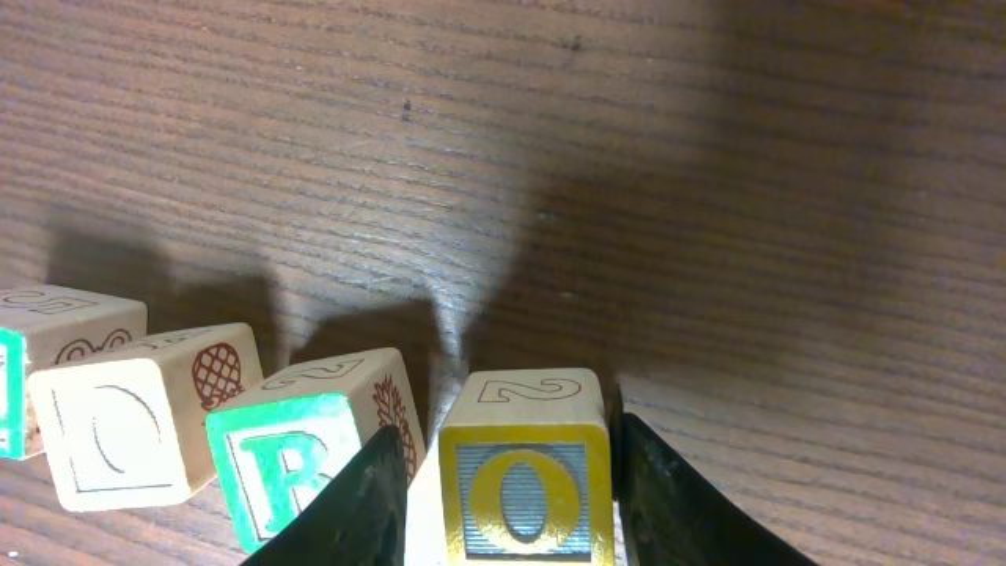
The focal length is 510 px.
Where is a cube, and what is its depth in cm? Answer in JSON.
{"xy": [525, 448], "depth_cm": 8.6}
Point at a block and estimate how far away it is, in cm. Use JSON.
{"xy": [65, 323], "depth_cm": 10.6}
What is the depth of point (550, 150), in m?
0.11
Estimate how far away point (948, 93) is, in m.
0.10
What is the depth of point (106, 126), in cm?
12.2
